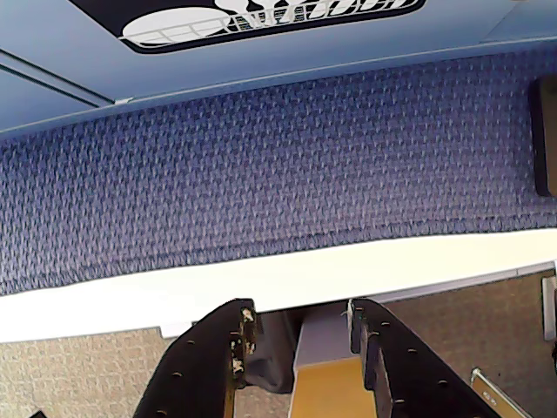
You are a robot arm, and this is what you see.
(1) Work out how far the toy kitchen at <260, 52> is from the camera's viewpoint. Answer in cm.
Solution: 28.7
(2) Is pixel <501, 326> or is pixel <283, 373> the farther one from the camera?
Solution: pixel <501, 326>
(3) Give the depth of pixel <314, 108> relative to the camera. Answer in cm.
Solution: 34.6
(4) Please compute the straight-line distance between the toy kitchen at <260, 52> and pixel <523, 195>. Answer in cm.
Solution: 18.4
